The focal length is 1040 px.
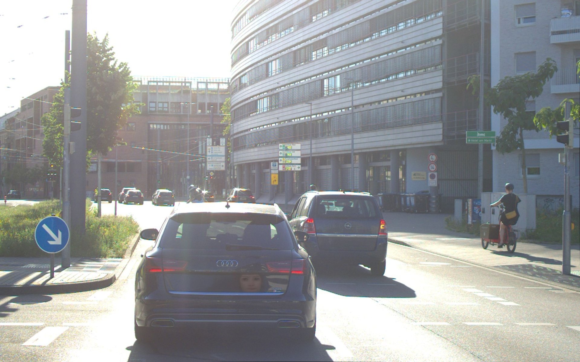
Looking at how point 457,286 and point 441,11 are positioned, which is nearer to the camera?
point 457,286

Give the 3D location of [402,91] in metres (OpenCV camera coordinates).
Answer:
(7.81, -5.87, 70.90)

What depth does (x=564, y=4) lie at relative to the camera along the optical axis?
188 feet

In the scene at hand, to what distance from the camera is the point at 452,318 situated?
14.0 metres

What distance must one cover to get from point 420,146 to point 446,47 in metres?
6.86

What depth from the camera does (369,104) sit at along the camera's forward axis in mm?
76467

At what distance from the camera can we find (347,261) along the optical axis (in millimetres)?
18944

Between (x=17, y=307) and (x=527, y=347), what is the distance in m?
7.12

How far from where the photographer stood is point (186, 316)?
9282mm

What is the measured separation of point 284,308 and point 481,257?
19.7 meters

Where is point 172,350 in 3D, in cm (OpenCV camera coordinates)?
(-116, 173, 1037)

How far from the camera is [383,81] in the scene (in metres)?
74.3

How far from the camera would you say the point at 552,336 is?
12.1 metres

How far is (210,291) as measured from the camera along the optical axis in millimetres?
9431

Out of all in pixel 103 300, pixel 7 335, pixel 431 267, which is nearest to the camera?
pixel 7 335

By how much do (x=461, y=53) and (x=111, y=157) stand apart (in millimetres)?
34979

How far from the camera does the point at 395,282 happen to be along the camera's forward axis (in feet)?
64.2

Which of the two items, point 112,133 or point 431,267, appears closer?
point 431,267

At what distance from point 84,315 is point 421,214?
5419 cm

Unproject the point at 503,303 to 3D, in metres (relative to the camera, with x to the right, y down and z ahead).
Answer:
(3.49, 2.03, 16.76)

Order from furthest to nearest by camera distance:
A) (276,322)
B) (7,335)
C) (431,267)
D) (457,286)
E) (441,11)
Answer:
(441,11) → (431,267) → (457,286) → (7,335) → (276,322)

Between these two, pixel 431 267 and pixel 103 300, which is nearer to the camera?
pixel 103 300

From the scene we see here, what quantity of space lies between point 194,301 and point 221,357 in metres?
0.94
